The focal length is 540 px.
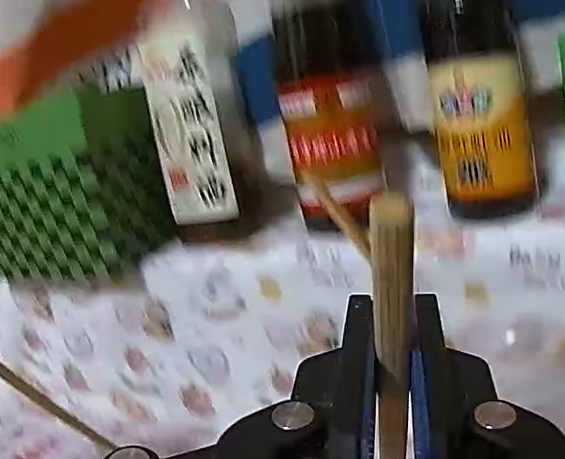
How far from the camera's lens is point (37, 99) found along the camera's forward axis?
1.607 ft

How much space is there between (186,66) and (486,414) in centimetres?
33.4

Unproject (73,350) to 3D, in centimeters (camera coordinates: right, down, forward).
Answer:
(-19.1, 11.0, 45.0)

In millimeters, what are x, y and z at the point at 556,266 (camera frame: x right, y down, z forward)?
(156, 24, 279)

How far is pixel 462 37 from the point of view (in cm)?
27.9

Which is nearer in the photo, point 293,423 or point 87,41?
point 293,423

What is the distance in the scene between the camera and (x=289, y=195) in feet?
1.449

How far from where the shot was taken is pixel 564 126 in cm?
36.4

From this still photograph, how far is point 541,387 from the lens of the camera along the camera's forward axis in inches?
8.52

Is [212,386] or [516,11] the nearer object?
[516,11]

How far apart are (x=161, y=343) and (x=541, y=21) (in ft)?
1.205

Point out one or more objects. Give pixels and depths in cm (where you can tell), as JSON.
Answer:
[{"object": "chopstick", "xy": [391, 246], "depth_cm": 9.1}, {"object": "clear cup", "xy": [534, 360]}]

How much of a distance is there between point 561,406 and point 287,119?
0.243m

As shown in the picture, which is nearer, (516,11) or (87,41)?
(516,11)

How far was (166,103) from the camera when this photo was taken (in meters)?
0.377

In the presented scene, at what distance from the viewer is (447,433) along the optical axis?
7.7 centimetres

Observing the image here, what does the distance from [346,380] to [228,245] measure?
0.301 m

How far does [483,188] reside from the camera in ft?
0.987
